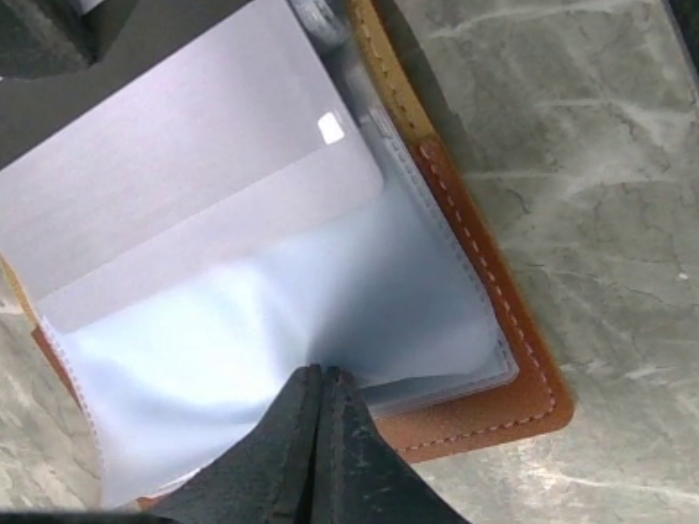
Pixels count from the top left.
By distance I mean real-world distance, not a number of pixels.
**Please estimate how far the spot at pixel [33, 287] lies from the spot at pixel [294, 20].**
81 mm

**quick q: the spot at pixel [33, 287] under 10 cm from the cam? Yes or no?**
no

